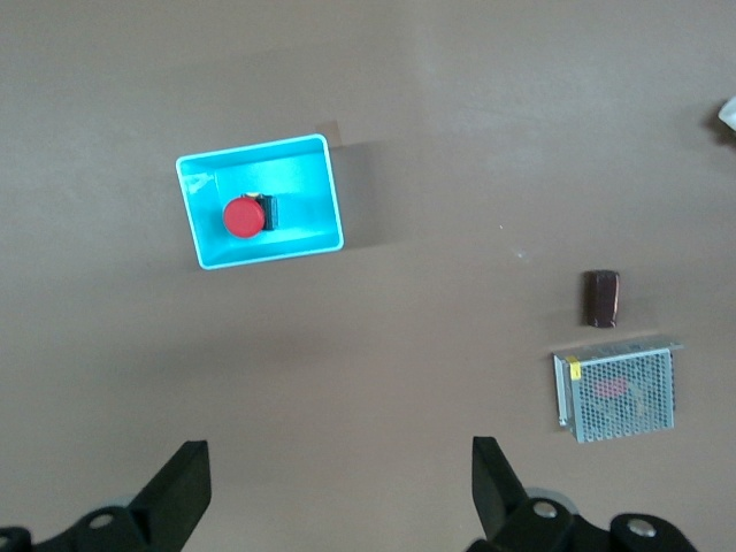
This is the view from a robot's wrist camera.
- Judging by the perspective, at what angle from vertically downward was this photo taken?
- ~12 deg
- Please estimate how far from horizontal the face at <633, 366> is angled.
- ~3 deg
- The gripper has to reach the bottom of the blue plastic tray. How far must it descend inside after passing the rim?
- ~7 cm
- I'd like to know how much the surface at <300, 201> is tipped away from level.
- ~2 deg
